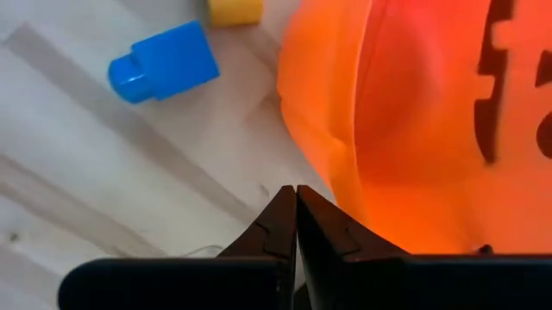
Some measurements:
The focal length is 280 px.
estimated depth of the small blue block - 0.15 m
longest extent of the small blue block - 0.06 m
